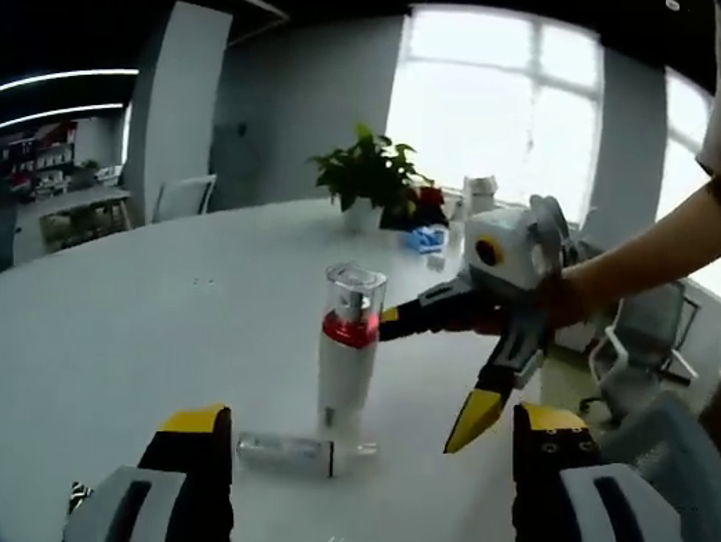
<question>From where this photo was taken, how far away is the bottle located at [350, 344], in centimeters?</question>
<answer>20.8 cm</answer>
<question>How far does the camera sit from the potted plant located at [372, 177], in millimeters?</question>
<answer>931 mm</answer>
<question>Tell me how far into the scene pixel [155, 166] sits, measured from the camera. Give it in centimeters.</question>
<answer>194.4 cm</answer>
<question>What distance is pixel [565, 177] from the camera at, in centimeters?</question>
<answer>173.8 cm</answer>
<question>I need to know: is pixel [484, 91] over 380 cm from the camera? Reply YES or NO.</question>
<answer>NO</answer>
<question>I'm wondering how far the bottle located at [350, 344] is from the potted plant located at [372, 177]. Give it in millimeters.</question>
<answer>809 mm</answer>
